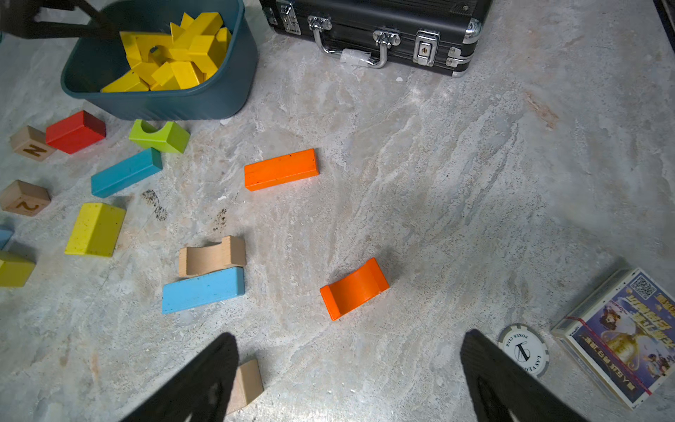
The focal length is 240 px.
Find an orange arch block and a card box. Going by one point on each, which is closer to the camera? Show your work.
Orange arch block: at (353, 288), depth ≈ 24.0 cm
Card box: at (621, 336), depth ≈ 19.8 cm
Comparison: 19.8 < 24.0
Answer: card box
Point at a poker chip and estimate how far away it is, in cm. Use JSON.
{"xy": [524, 349], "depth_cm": 21.4}
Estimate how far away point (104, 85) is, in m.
0.353
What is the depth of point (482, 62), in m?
0.316
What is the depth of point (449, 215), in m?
0.261
